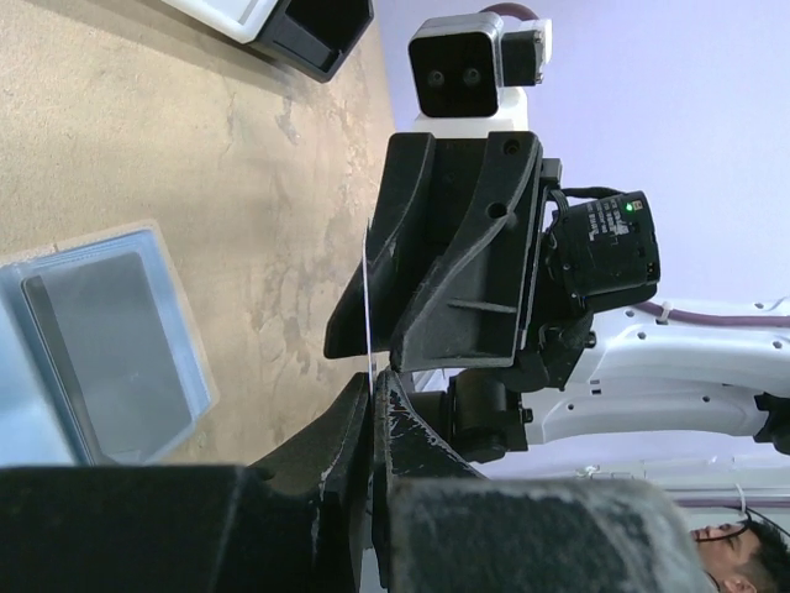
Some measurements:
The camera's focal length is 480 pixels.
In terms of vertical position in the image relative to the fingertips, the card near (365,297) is further up.
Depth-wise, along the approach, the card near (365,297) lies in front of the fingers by 1.2 in.
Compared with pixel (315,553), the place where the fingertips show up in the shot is higher.
